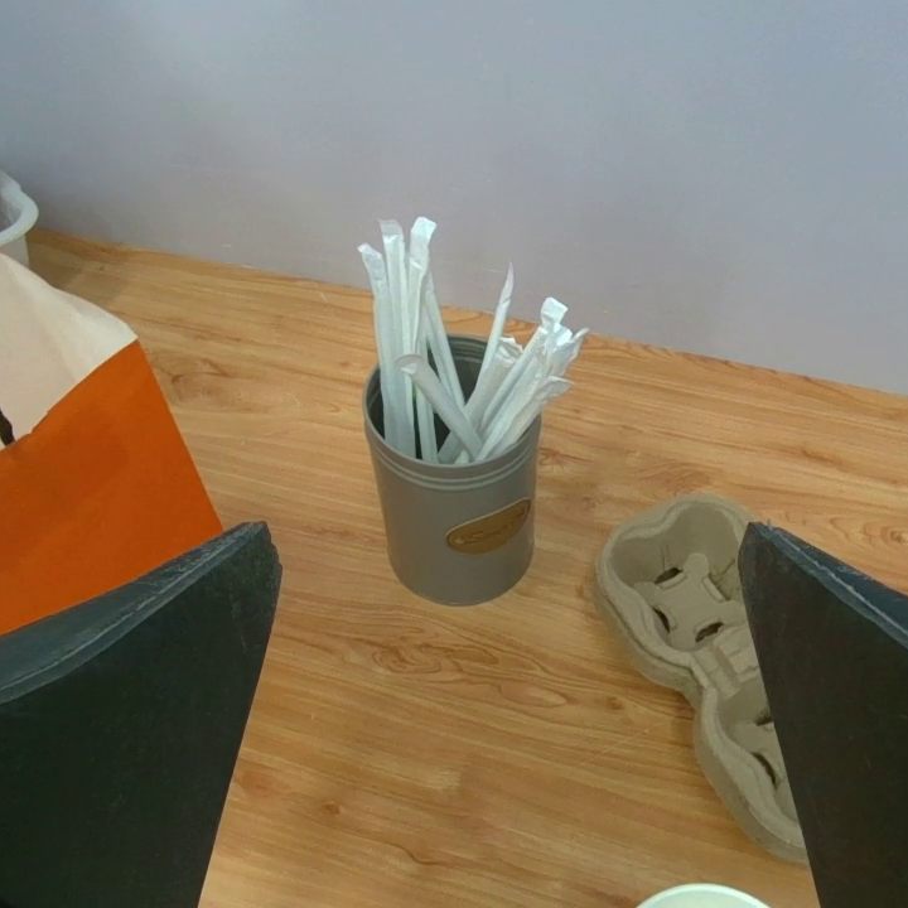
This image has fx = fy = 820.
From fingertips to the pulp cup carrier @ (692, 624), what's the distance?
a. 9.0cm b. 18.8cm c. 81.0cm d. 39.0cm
d
